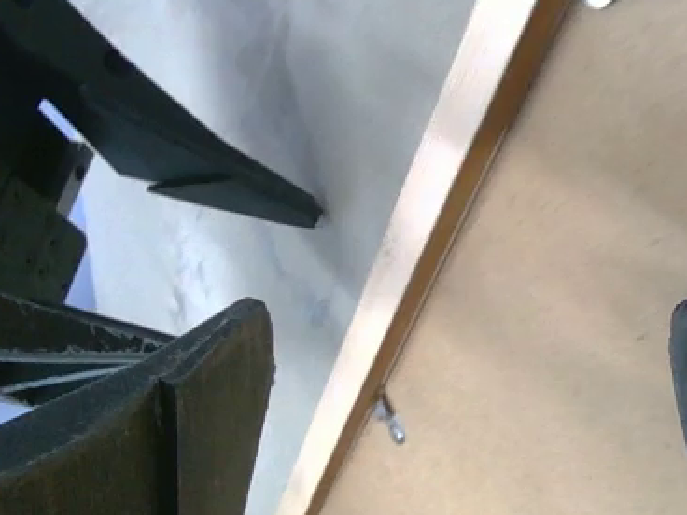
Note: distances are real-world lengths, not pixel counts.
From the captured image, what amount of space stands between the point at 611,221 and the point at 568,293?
0.91 inches

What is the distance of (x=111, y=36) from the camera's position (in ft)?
1.491

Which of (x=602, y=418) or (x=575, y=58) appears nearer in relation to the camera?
(x=575, y=58)

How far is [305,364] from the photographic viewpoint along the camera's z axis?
1.103ft

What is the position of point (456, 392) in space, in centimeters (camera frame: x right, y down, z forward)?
(3.2, 3.8, 22.7)

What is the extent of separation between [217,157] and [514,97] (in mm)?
120

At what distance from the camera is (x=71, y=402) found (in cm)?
10.1

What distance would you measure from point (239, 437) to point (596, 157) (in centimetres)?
8.6

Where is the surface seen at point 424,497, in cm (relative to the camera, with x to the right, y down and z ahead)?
(2.6, 7.6, 25.7)

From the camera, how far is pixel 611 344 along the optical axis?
0.167 m

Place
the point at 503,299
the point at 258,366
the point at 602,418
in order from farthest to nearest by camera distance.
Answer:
the point at 503,299 > the point at 602,418 > the point at 258,366

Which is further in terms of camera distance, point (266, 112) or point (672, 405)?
point (266, 112)

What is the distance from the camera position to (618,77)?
0.147m

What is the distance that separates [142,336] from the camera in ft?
0.805

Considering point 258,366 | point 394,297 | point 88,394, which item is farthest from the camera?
point 394,297

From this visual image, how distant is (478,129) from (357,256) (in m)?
0.107

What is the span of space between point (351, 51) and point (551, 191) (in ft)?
0.321

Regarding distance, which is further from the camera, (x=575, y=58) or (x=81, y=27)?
(x=81, y=27)

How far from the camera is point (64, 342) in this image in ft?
0.771

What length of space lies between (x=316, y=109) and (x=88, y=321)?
97 mm

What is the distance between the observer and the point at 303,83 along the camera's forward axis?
0.277m

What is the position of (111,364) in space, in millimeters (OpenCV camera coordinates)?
(-63, 30, 240)

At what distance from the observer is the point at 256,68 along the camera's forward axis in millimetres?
305
